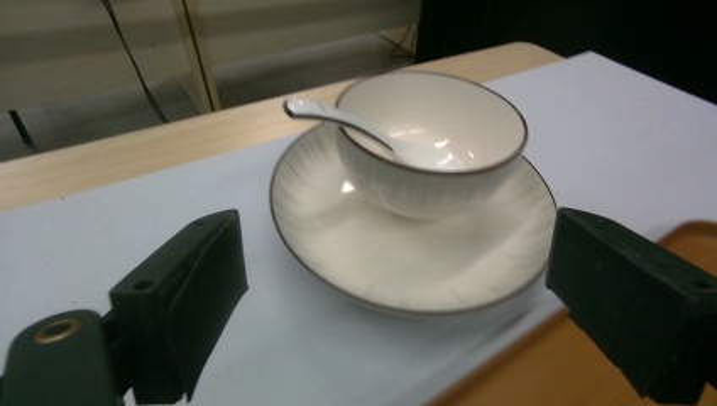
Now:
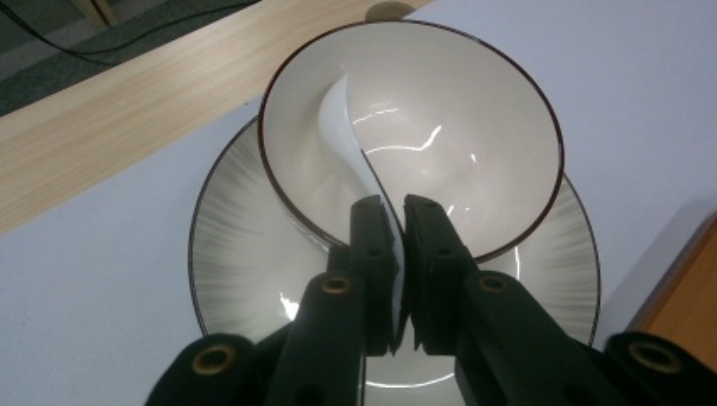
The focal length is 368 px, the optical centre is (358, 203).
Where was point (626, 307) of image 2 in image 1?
hidden
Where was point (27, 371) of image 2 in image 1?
[153, 241]
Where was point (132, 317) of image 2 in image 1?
hidden
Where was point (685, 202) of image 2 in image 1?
[656, 225]
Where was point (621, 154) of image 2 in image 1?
[601, 189]
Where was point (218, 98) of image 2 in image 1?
[301, 130]
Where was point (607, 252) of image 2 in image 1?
hidden
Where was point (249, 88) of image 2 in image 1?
hidden
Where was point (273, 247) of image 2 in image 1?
[323, 198]
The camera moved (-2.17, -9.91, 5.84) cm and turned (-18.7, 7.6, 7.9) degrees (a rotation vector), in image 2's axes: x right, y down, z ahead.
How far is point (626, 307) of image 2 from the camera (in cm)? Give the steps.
Match in image 1: hidden, so can't triangulate
Depth by eye ≈ 18.6 cm
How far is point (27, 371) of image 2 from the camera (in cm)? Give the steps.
Match in image 1: (153, 241)
Lens distortion: small
Without the rotation = (153, 241) rotated by (18.7, -7.6, -7.9) degrees = (81, 152)
Disparity in y = 152 - 371 = -219 px
Pixels from centre = 152 - 203 = -51 px
Depth = (focal length * move down - pixels from centre * move ahead) / disparity = (368 * (-9.91) - (-51) * 5.84) / (-219) = (-3646.88 - (-297.84)) / (-219) = -3349.04 / (-219) = 15.3 cm
